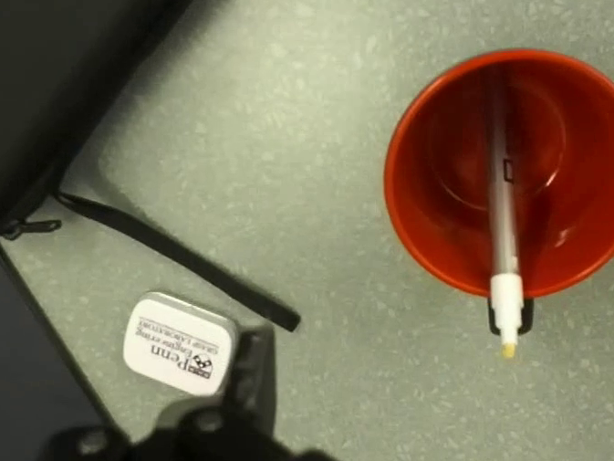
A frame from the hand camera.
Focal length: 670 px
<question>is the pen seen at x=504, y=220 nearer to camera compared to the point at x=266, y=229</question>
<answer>yes</answer>
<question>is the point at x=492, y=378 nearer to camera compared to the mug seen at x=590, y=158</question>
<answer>no</answer>
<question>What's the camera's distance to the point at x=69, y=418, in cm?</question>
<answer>40.0 centimetres</answer>
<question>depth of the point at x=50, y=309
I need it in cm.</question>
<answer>38.8 centimetres</answer>
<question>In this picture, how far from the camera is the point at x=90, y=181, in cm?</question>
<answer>35.8 centimetres</answer>
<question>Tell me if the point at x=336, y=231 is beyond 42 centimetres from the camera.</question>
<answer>no</answer>
